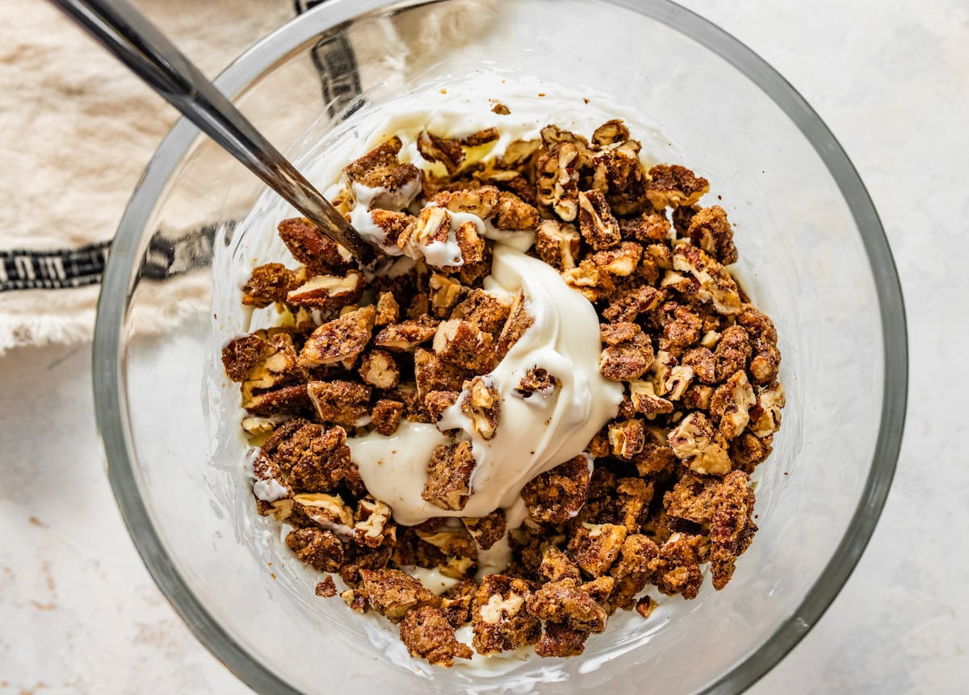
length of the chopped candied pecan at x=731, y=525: 3.2 cm
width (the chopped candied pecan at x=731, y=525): 1.2 cm
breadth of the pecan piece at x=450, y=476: 1.2 cm
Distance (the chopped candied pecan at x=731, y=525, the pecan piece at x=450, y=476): 7.6 cm
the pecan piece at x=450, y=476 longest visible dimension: 1.9 cm
